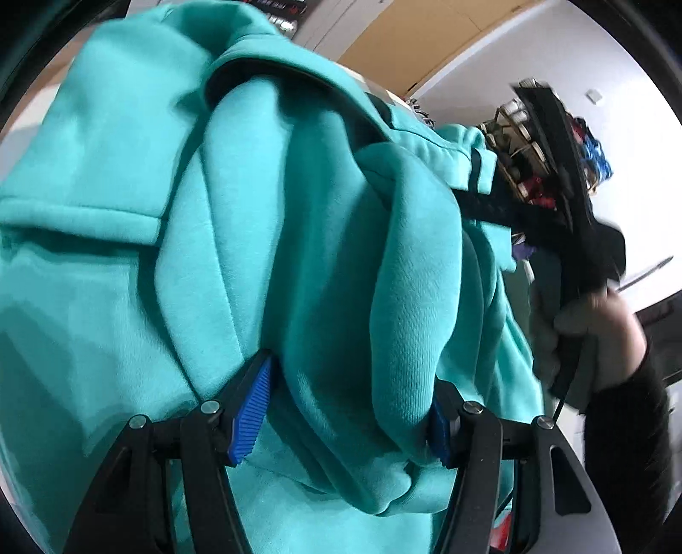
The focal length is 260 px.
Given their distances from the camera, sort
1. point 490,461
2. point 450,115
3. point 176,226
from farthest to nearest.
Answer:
point 450,115
point 176,226
point 490,461

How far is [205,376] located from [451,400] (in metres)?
0.09

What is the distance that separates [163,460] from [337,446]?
65 millimetres

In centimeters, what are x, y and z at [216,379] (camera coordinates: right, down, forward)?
(-5.0, 3.4, 9.8)

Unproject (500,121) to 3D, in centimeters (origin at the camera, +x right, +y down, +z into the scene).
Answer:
(92.8, -99.7, 106.8)

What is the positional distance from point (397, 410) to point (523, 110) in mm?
1575

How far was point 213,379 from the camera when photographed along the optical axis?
0.10 m

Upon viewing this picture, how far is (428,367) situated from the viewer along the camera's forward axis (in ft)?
0.27

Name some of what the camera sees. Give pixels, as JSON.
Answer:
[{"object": "teal hoodie", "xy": [299, 256]}]

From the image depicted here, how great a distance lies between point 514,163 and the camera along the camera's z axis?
1.06m

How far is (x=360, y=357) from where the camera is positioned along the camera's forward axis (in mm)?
103

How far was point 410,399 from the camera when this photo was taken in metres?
0.08

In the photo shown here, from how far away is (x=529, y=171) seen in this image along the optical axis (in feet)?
3.28

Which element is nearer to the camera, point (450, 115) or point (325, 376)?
point (325, 376)

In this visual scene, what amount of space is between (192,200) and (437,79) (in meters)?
2.43

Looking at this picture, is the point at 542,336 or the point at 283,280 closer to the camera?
the point at 283,280

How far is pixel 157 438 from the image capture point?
0.06 metres

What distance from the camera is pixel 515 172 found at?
1.05 meters
